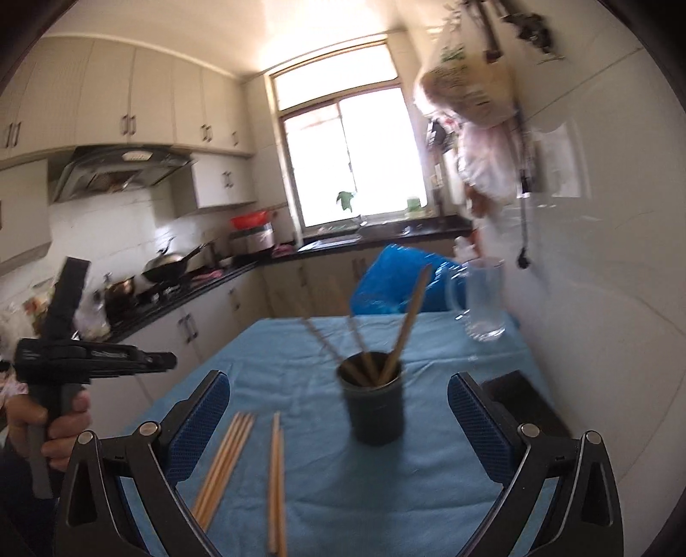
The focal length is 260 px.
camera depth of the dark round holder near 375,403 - 27 centimeters
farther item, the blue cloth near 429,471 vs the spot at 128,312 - the spot at 128,312
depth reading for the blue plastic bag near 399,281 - 89 centimeters
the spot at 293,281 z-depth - 179 centimeters
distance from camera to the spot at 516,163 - 49 centimeters
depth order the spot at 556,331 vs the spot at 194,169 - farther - the spot at 194,169
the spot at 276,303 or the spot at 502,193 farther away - the spot at 276,303
